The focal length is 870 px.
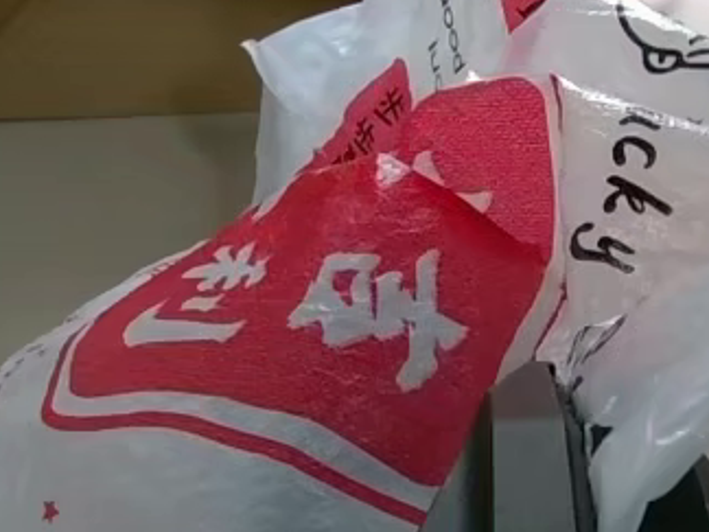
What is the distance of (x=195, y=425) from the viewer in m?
0.118

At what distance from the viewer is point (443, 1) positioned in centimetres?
15.7

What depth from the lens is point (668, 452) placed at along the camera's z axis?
0.208ft

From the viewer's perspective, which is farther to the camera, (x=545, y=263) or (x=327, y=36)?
(x=327, y=36)

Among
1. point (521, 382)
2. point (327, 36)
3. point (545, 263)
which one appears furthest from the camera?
point (327, 36)

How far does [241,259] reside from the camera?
13.5cm

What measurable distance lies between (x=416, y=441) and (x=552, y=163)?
0.043 metres

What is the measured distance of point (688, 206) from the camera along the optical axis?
0.355 feet

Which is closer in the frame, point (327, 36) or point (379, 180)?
point (379, 180)

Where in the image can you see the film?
(327,349)

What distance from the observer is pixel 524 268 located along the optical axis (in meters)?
0.115

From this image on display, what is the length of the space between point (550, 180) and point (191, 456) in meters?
0.061

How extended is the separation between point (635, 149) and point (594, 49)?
0.024 meters

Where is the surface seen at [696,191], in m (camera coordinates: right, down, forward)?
(0.044, -0.010, 0.108)

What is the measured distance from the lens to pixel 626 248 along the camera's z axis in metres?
0.110

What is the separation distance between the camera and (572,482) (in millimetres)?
65

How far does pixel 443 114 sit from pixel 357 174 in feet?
0.051

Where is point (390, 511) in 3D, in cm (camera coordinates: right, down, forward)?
(0.5, 3.1, 10.7)
